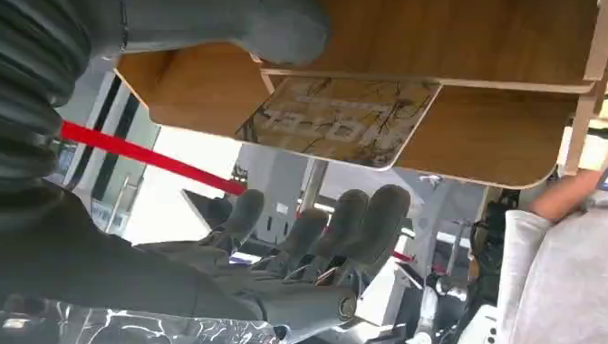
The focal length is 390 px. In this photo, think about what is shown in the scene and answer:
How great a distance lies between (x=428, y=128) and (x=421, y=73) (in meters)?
0.031

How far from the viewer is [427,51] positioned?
113 mm

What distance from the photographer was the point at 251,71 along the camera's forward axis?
186 mm

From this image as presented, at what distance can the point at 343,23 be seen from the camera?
0.131 m

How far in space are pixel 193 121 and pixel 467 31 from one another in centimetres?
12.9

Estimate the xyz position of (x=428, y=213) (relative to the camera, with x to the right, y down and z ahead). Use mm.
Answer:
(1070, 356, 3318)

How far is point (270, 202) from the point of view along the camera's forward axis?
1.277 metres

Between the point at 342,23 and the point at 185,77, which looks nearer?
the point at 342,23

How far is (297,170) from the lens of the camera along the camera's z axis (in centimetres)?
137.7

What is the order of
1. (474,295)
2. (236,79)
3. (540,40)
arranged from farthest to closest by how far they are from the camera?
(474,295), (236,79), (540,40)

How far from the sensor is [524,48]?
9.9 centimetres

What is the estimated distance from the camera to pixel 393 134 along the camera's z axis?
0.100 metres

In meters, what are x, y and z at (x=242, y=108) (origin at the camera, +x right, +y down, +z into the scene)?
(-0.027, -0.029, 0.180)

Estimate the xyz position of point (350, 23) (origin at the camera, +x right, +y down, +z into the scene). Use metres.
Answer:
(0.015, -0.049, 0.130)

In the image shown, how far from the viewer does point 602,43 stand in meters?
0.082

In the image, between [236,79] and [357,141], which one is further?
[236,79]

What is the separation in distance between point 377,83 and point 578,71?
0.052 metres

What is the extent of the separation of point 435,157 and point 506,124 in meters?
0.025

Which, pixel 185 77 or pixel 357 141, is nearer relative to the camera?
pixel 357 141

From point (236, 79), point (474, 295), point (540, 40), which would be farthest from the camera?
point (474, 295)

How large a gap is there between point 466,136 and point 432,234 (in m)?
3.357

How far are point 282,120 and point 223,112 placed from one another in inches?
2.85

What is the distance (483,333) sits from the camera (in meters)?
1.668
